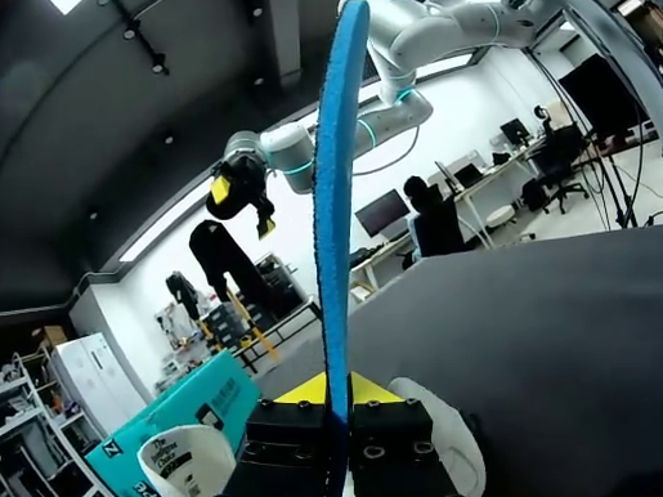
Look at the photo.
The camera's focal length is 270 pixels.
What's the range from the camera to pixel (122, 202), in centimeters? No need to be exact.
271 centimeters.
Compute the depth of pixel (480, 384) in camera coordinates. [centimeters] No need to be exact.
21 centimeters.
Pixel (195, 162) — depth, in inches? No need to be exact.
111 inches.
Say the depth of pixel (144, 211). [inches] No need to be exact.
108 inches.
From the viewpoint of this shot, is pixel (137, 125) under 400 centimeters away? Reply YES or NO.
YES.
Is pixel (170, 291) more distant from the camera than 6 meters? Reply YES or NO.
NO.
